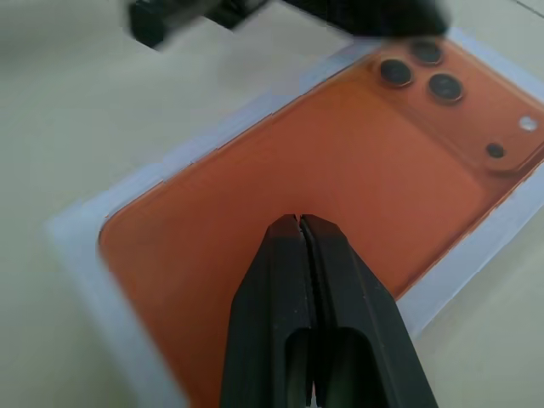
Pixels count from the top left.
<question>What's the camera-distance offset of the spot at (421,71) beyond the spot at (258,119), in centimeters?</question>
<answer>2.1 cm.</answer>
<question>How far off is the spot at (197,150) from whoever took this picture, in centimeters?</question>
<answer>12.8 cm.</answer>
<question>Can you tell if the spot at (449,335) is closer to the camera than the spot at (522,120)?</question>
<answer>Yep.</answer>
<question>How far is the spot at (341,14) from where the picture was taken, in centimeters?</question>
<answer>13.3 cm.</answer>
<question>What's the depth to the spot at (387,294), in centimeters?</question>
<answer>6.6 cm.</answer>
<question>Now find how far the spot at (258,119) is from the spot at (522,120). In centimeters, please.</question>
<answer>11.4 cm.</answer>
